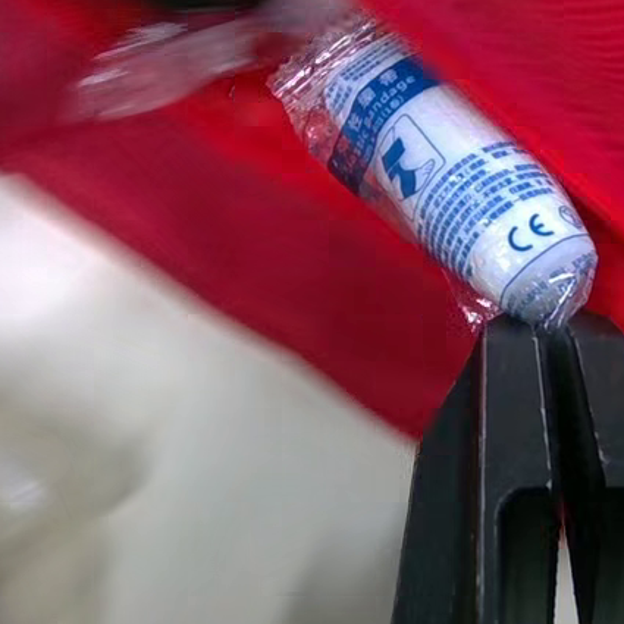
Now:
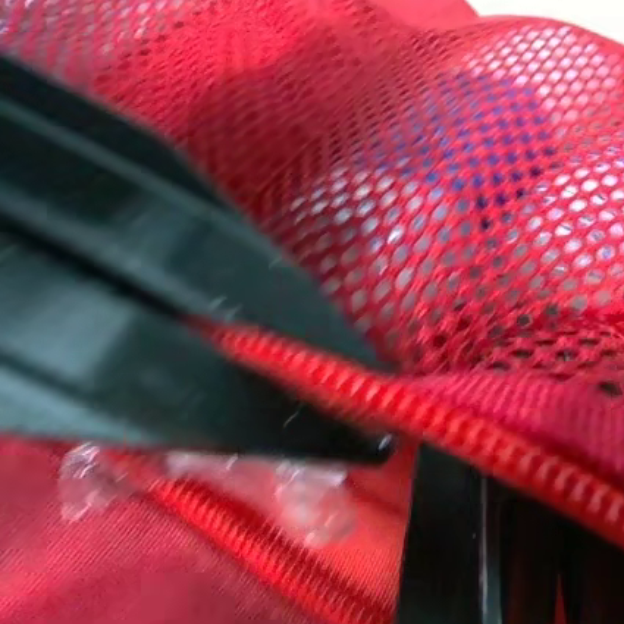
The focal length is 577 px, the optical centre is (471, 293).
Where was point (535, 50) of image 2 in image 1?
out of view
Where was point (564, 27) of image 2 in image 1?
out of view
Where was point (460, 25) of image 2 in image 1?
out of view
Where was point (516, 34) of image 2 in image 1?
out of view
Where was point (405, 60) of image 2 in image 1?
out of view
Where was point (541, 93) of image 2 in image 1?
out of view
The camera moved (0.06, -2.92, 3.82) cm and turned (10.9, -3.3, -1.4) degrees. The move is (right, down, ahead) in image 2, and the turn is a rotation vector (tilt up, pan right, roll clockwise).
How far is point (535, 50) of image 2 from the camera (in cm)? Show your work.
Match in image 1: out of view, so can't triangulate
Estimated depth ≈ 12.1 cm
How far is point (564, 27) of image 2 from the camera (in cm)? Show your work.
Match in image 1: out of view, so can't triangulate
Estimated depth ≈ 12.6 cm
